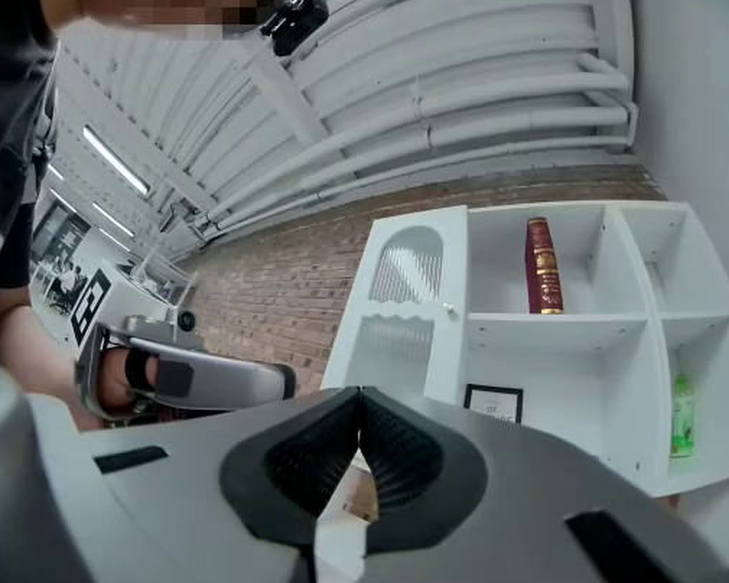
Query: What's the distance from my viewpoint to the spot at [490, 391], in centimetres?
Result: 51.1 centimetres.
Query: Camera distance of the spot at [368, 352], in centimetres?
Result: 48.0 centimetres.
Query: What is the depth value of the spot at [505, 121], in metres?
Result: 0.707 metres.
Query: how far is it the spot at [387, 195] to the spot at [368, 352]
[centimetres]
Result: 113.2 centimetres.
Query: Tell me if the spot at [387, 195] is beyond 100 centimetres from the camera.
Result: Yes.
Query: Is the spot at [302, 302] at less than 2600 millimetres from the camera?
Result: Yes.
